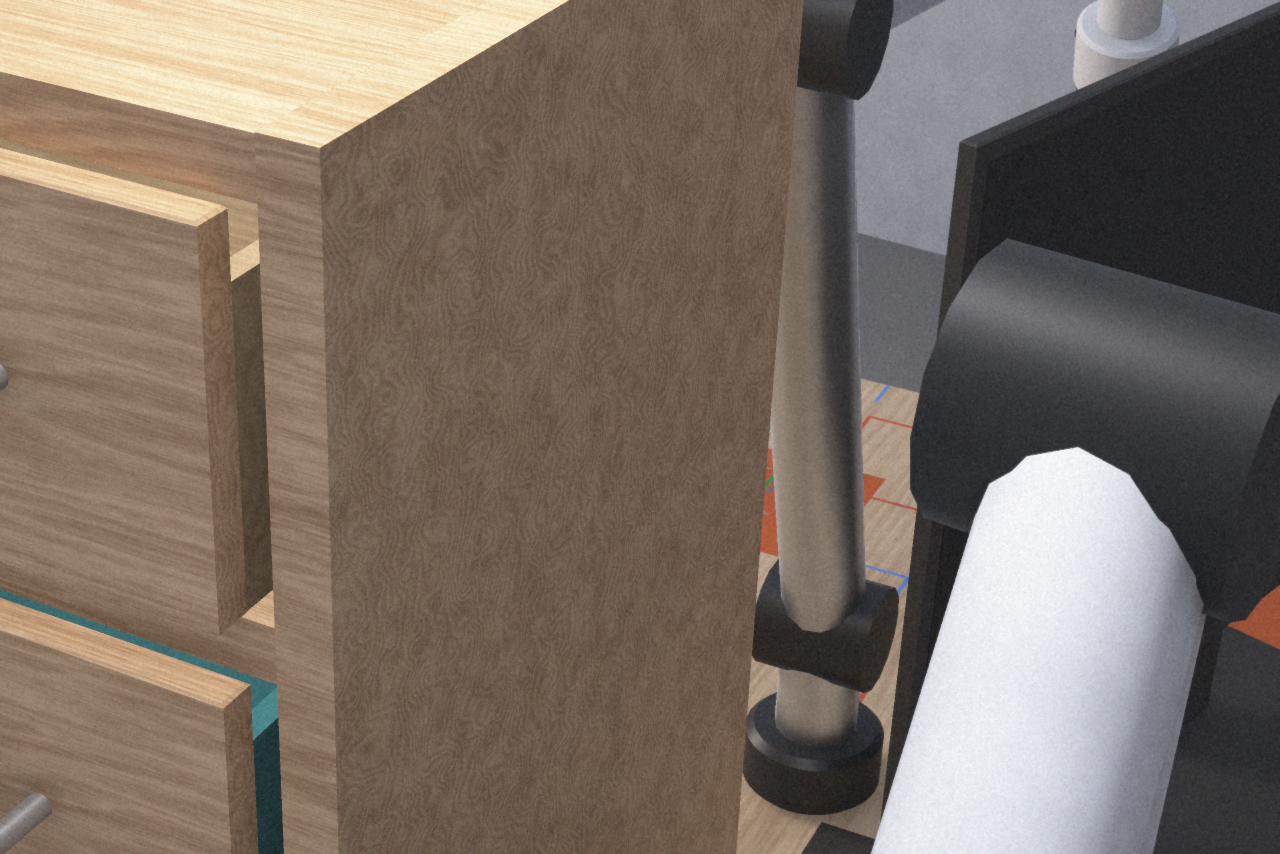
Query: I want to know how far the spot at (887, 575) is from the camera.
A. 1.406 m B. 2.485 m
Result: A
Query: I want to know how far the spot at (767, 556) is from the camera.
A. 0.557 m B. 0.889 m C. 1.419 m D. 0.349 m
Result: C
Query: I want to know how far the spot at (778, 518) is from the camera.
A. 2.259 m B. 1.121 m C. 0.557 m D. 4.550 m
Result: B
Query: I want to know how far the spot at (1176, 105) is from the camera.
A. 2.026 m B. 4.216 m C. 0.468 m D. 0.974 m
Result: D
Query: I want to know how far the spot at (822, 773) is from the camera.
A. 0.542 m B. 1.185 m
Result: B
